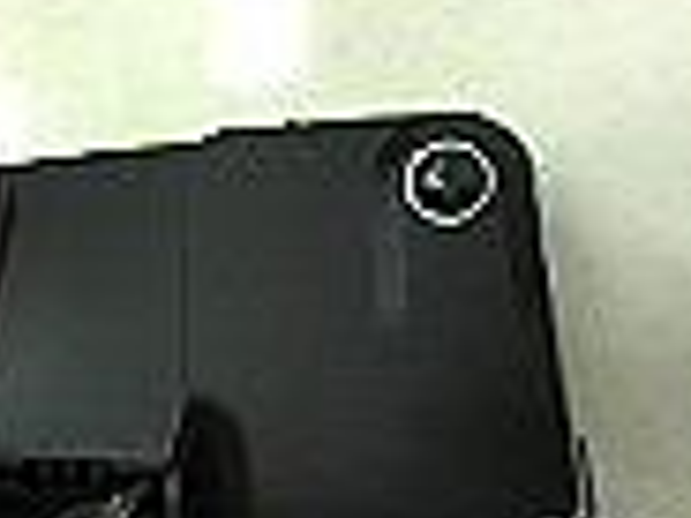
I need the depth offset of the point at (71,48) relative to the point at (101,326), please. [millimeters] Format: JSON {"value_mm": 326}
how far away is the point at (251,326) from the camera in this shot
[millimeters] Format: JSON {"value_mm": 424}
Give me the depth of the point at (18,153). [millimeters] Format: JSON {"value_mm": 778}
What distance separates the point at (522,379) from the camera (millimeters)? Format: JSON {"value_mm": 407}
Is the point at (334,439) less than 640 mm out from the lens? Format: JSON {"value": true}
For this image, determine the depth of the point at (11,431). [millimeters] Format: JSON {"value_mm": 453}
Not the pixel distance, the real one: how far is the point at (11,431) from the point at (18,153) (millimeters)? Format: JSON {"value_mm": 443}
